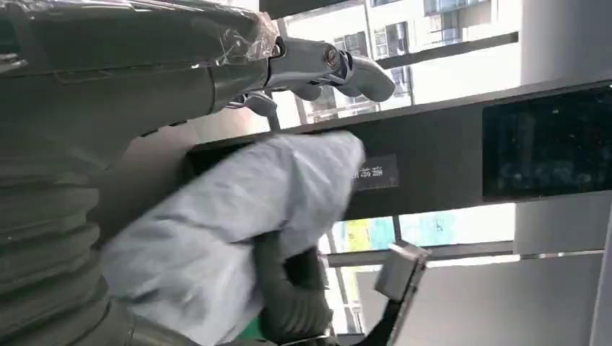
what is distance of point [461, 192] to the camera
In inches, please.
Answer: ~16.5 in
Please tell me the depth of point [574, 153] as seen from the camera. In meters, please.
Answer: ~0.371 m
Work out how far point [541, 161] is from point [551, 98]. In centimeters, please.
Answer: ~7.9 cm
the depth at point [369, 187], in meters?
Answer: ~0.441 m
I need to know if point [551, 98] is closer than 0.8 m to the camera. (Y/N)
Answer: Y
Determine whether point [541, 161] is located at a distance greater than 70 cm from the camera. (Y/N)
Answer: N
